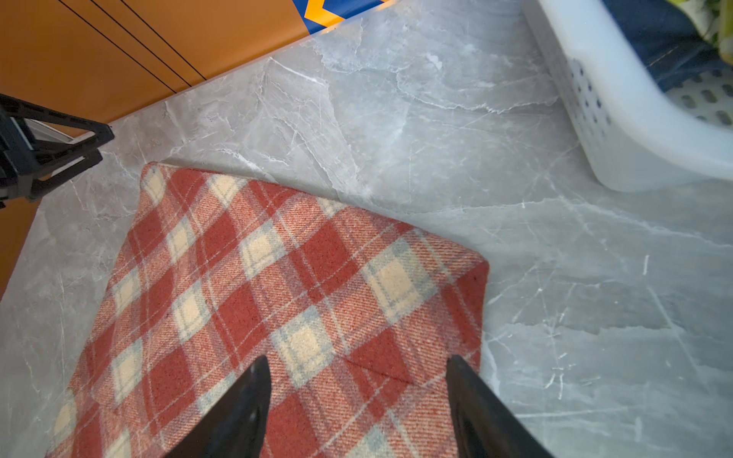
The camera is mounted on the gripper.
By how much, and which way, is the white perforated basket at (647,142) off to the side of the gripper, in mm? It comes to 96 mm right.
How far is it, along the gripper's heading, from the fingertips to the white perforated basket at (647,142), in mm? That'd be 23 mm.
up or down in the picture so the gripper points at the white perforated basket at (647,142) Should be up.
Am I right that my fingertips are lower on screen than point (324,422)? No.
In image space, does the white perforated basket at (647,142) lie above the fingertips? Yes.
